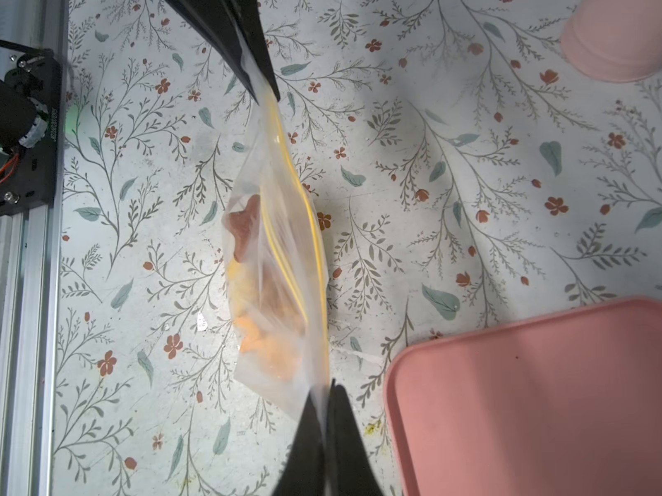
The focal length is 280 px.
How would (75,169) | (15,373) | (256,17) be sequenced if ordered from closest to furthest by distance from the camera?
1. (256,17)
2. (15,373)
3. (75,169)

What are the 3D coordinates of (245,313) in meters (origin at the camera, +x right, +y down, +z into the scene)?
(-0.072, 0.051, 0.235)

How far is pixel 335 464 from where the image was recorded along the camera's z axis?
6.3cm

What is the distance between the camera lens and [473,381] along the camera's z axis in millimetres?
208

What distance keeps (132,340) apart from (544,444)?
334 mm

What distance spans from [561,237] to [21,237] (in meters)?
0.523

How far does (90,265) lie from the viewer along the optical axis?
0.904 feet

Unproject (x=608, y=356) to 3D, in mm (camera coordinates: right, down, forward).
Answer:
(200, 73, 201)

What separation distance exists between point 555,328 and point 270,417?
227 mm

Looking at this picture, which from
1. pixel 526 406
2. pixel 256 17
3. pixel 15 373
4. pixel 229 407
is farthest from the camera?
pixel 15 373

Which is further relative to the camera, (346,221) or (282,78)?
(282,78)

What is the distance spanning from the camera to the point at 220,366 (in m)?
0.236

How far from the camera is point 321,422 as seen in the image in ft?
0.248

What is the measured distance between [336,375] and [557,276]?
190 mm

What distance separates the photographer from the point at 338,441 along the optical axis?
2.67 inches

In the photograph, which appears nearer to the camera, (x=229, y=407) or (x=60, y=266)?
(x=229, y=407)

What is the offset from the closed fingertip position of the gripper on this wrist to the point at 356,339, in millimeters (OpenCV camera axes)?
(20, 20, 132)

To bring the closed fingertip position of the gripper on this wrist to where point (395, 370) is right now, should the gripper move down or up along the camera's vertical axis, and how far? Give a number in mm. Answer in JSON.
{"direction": "down", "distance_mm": 38}

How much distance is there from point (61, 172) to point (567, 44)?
0.543 metres

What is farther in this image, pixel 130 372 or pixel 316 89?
pixel 316 89

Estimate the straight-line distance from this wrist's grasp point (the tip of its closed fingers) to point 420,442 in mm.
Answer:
148

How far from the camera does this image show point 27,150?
0.314 meters

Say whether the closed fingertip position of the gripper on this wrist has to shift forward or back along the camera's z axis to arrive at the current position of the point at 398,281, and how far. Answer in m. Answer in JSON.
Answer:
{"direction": "forward", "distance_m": 0.140}

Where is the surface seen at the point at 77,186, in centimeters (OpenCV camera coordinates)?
(-27.8, -6.3, 30.3)

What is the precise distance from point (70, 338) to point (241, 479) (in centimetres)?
19.8

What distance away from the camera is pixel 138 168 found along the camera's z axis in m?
0.299

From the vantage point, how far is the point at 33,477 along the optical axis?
0.232m
